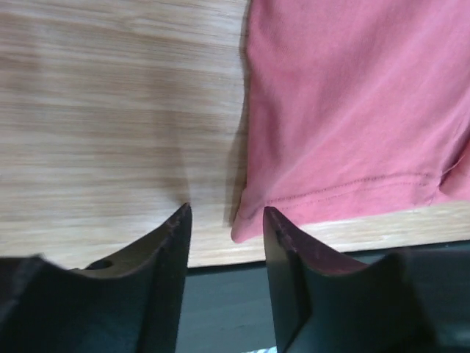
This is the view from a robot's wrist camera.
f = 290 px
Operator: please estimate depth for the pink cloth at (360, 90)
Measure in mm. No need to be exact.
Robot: 140mm
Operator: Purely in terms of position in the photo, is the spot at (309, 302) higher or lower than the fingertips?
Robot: Lower
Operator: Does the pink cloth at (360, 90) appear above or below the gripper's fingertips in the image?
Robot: Above
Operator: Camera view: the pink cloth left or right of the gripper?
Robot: Right
